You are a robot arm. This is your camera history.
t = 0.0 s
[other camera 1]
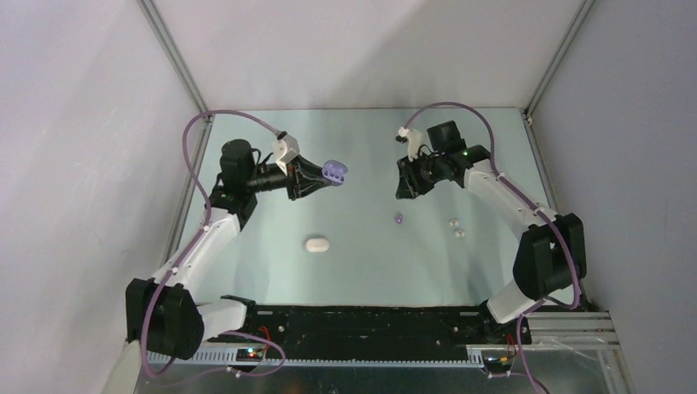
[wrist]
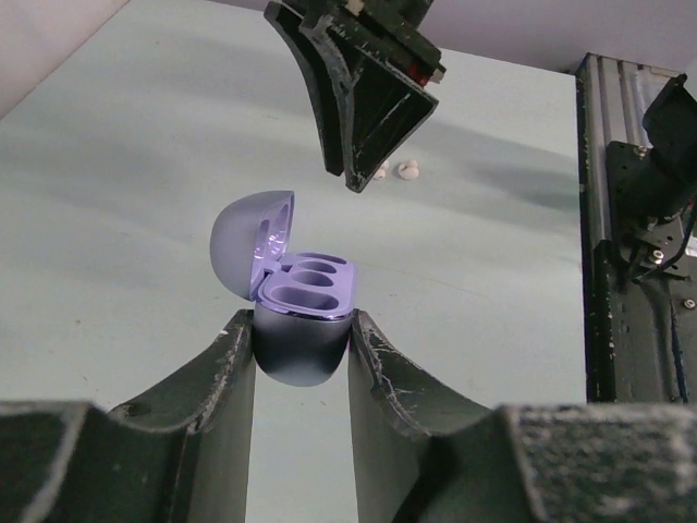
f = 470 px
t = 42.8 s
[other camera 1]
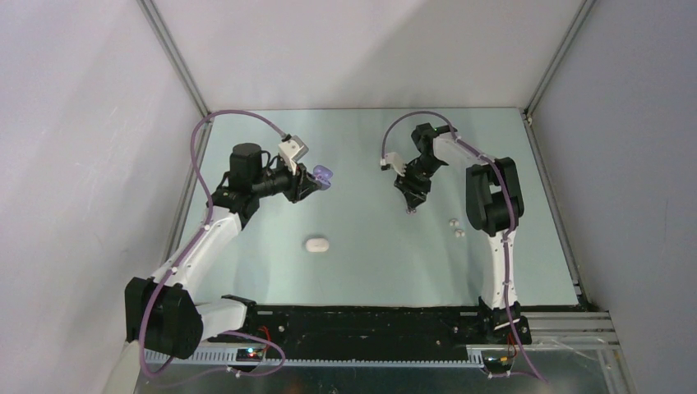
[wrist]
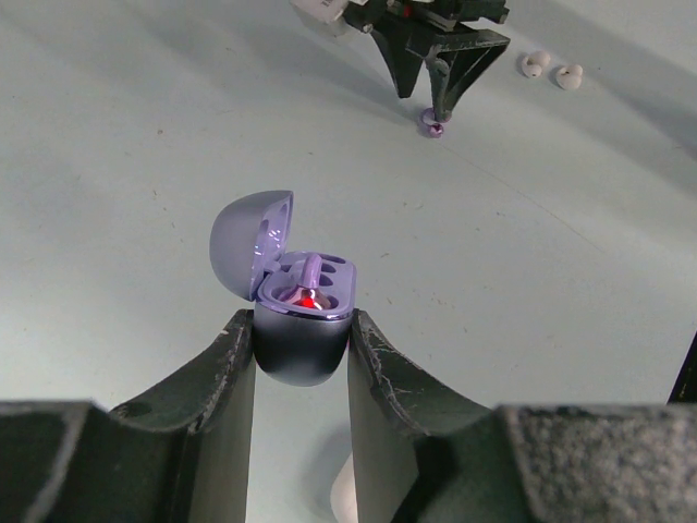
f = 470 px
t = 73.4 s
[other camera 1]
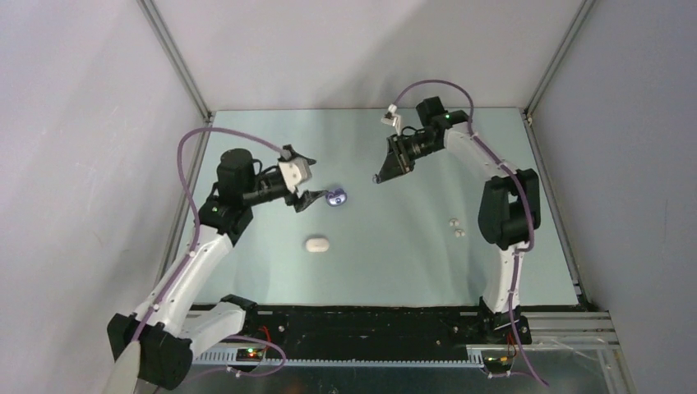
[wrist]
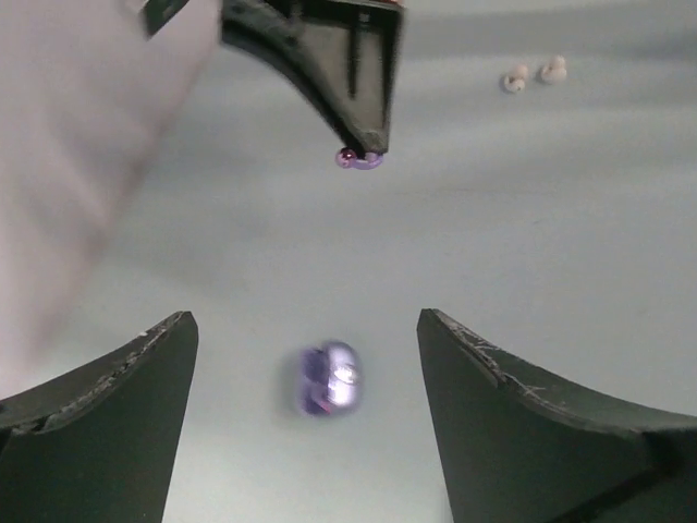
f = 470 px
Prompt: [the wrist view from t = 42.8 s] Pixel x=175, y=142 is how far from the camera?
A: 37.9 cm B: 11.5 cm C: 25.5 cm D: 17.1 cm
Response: A

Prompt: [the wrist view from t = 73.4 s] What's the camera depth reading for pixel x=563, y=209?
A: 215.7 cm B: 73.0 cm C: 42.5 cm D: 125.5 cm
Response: C

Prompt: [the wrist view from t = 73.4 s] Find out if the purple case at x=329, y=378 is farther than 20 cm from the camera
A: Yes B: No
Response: A

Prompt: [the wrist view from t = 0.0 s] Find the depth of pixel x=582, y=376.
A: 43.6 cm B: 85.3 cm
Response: A

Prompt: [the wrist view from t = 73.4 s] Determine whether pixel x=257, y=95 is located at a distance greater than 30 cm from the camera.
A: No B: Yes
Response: B

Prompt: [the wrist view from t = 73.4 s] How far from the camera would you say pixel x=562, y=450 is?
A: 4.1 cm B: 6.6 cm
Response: B

